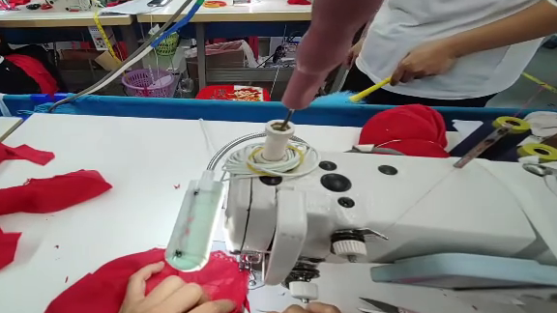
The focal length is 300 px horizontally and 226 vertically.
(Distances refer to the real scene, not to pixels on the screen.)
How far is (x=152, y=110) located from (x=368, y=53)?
22.87 inches

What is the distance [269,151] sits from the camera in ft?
0.606

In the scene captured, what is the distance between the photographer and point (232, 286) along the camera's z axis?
325mm

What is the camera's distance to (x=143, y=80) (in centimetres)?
154.6

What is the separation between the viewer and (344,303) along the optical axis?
34.1 centimetres

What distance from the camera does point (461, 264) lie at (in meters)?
0.177

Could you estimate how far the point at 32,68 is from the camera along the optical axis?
110.0cm

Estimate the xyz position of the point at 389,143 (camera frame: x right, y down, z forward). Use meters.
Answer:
(0.152, -0.025, 0.501)

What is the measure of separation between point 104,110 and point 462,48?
2.418 ft

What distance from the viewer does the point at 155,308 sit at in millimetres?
241

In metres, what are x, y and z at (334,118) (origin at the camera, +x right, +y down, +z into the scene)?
(0.109, -0.106, 0.695)

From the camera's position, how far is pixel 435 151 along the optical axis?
1.649 feet

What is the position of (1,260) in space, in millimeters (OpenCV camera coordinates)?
(-313, 161, 280)

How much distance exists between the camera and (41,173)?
39.5 centimetres

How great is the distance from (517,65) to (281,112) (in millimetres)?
502

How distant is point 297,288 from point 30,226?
1.141 ft
